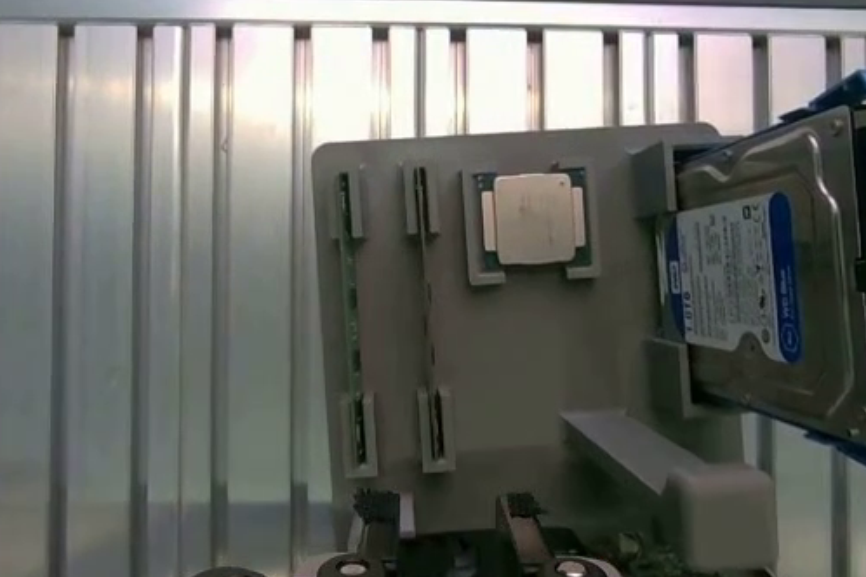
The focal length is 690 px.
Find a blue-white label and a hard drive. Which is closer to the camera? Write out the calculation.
Blue-white label: pixel (731, 280), depth ≈ 26.7 cm
Hard drive: pixel (795, 271), depth ≈ 22.6 cm
Comparison: 22.6 < 26.7
Closer to the camera: hard drive
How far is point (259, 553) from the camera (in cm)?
33.8
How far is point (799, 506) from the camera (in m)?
0.352
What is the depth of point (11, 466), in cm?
33.4
